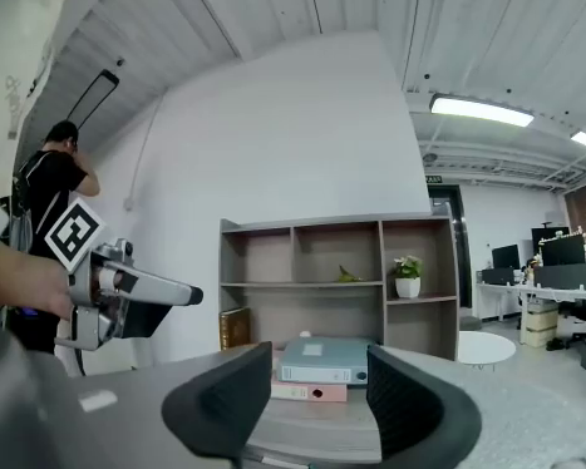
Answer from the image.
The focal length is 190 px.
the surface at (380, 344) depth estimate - 55 cm.
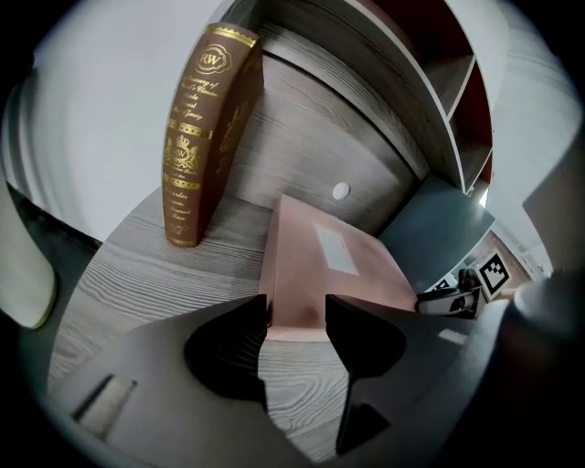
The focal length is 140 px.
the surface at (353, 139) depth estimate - 25 cm.
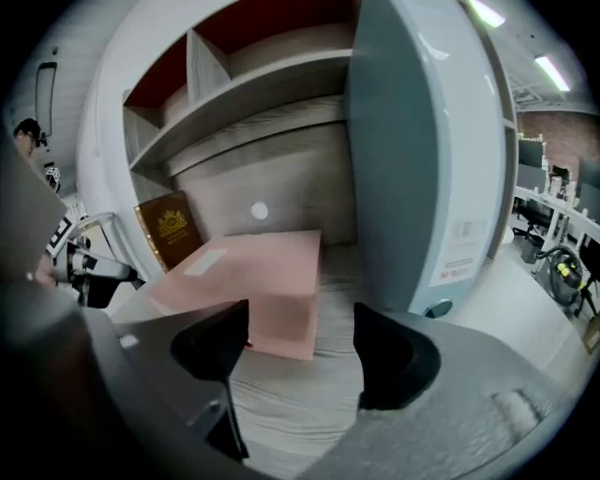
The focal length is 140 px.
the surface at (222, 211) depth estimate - 38 cm.
